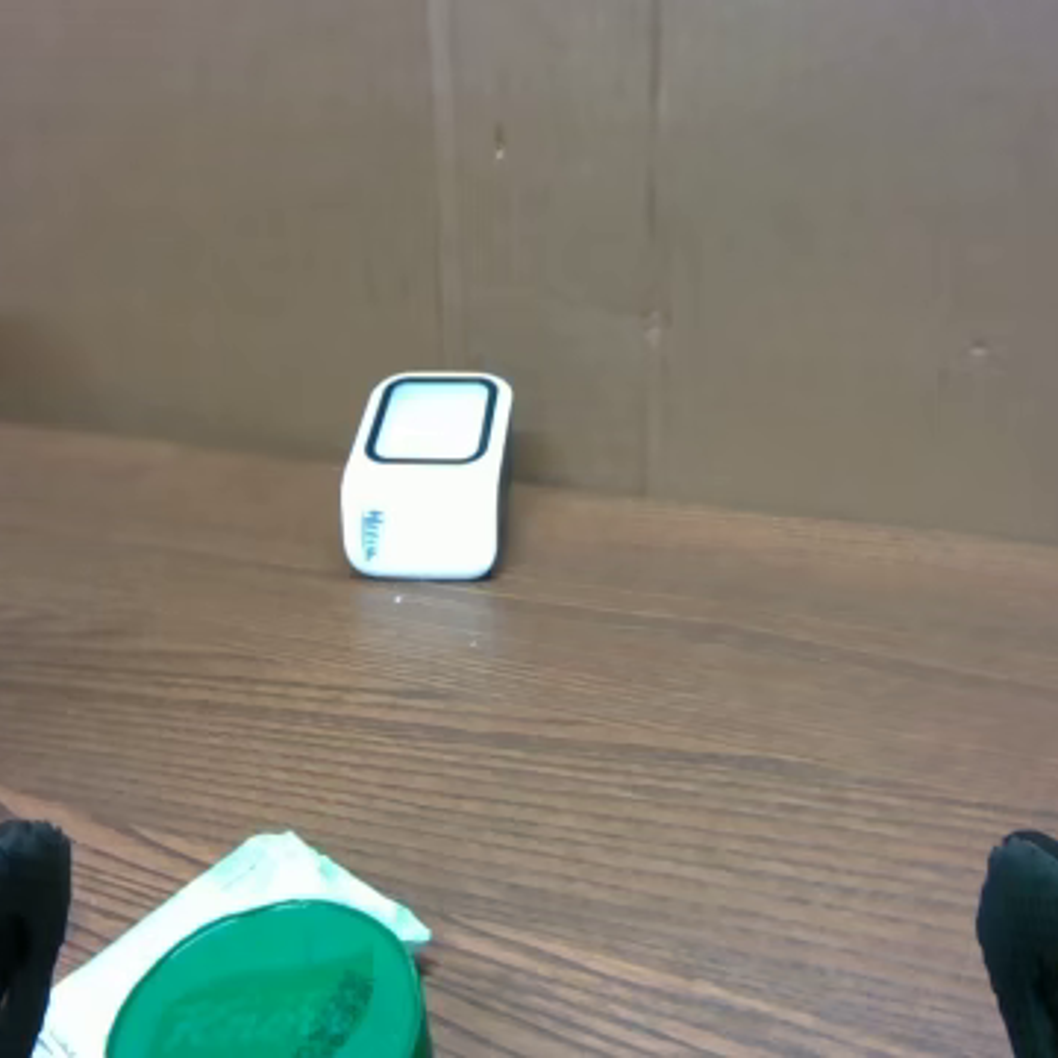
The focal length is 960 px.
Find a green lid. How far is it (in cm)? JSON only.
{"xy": [286, 983], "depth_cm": 20.9}
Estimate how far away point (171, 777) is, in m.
0.397
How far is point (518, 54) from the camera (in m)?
0.571
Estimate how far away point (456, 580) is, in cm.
55.1
